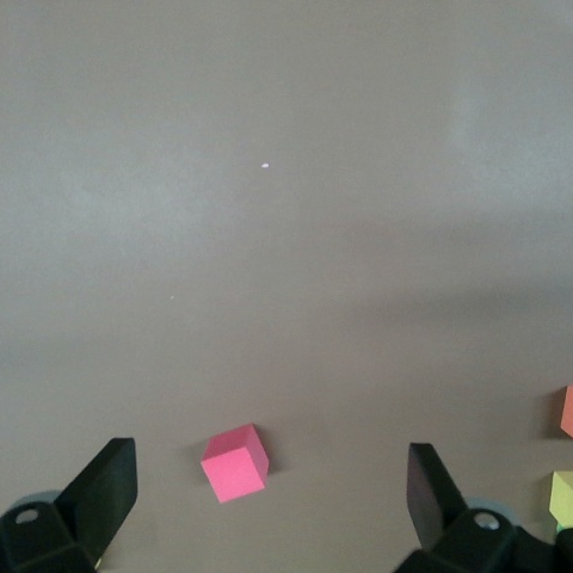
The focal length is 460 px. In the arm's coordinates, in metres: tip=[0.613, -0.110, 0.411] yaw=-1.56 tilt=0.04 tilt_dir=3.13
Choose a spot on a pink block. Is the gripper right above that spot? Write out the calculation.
Pink block: pixel (235, 462)
Going straight down, the gripper lands at: (294, 298)
Error right in the image ≈ -0.074 m
Error up in the image ≈ -0.189 m
Image right, in the arm's axes = (cos(yaw), sin(yaw)) = (cos(-1.56), sin(-1.56)) = (0.011, -1.000)
Image up, in the arm's axes = (-sin(yaw), cos(yaw)) = (1.000, 0.011)
Move = error right · image right + error up · image up = -0.074 · (0.011, -1.000) + (-0.189) · (1.000, 0.011) = (-0.190, 0.072) m
Target = tip + move = (0.613, -0.110) + (-0.190, 0.072) = (0.423, -0.038) m
Length of the move = √((-0.190)² + 0.072²) = 0.203 m
Lined up (within 0.02 m)? 0.203 ≥ 0.02, so no
